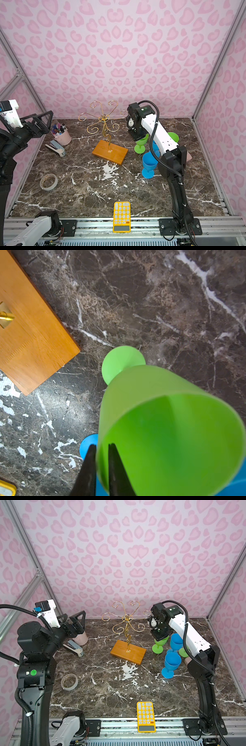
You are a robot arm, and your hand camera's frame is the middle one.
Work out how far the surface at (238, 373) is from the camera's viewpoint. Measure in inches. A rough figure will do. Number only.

11

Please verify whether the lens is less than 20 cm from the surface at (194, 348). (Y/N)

N

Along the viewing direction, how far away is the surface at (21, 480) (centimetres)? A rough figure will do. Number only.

27

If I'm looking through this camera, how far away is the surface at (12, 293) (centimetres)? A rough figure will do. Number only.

17

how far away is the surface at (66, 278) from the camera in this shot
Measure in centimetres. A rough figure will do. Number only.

20

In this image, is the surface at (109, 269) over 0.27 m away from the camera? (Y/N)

N

